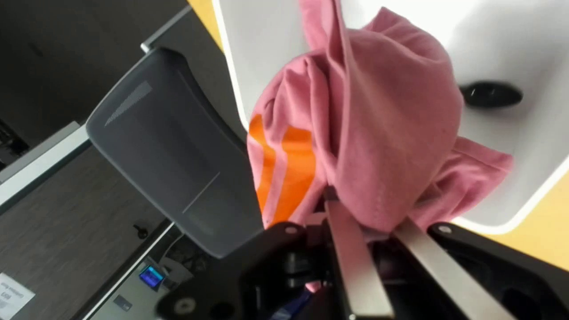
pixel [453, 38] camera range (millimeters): 345
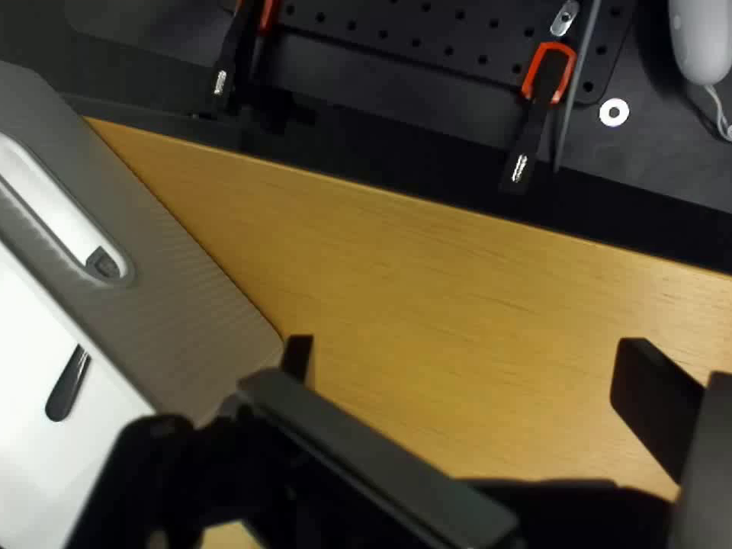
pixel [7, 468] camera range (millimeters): 449
